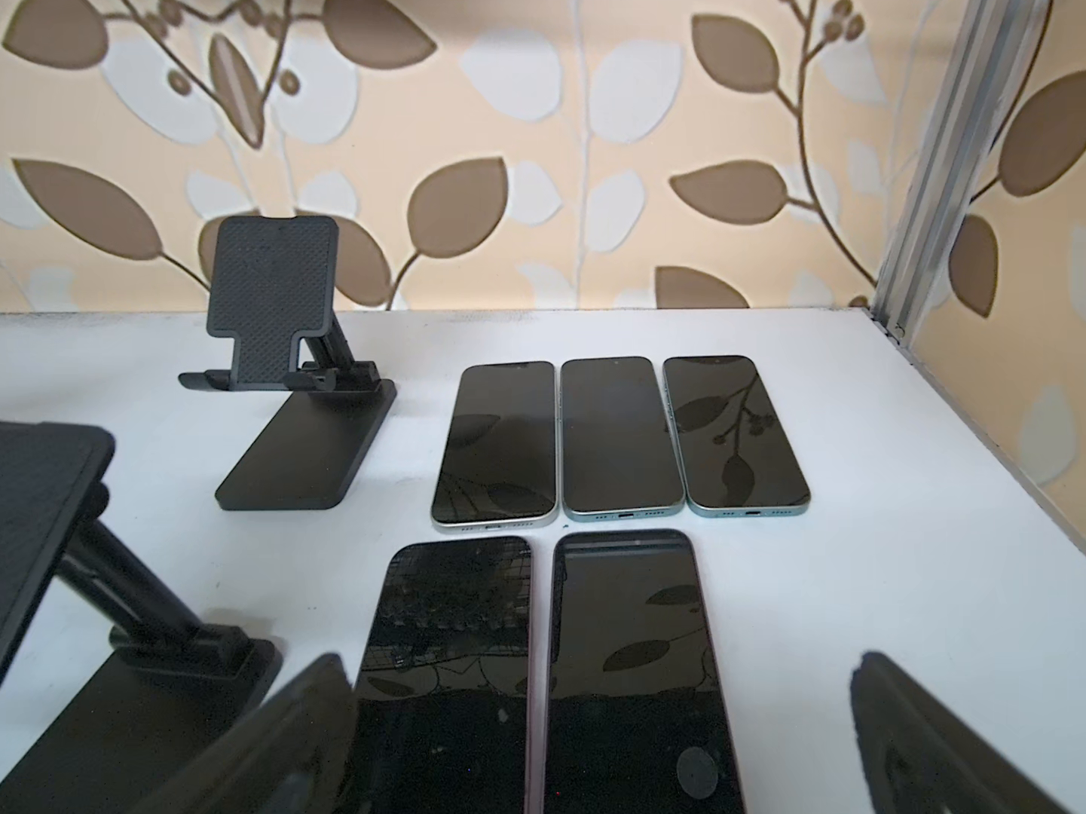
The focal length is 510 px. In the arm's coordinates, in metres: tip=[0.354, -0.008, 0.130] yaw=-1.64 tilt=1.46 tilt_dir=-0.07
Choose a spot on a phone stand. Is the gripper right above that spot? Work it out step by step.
Phone stand: at (270, 302)
Spot straight below the gripper: below the image
Offset right in the image ≈ -0.183 m
Offset up in the image ≈ 0.216 m
Image right, in the arm's axes = (cos(yaw), sin(yaw)) = (cos(-1.64), sin(-1.64)) = (-0.069, -0.998)
Image up, in the arm's axes = (-sin(yaw), cos(yaw)) = (0.998, -0.069)
Move = offset right × image right + offset up × image up = -0.183 × (-0.069, -0.998) + 0.216 × (0.998, -0.069) = (0.228, 0.168) m
New position = tip + move = (0.354, -0.008) + (0.228, 0.168) = (0.582, 0.160) m
Length of the move = √(0.228² + 0.168²) = 0.283 m
Lined up (within 0.02 m)? 0.283 ≥ 0.02, so no
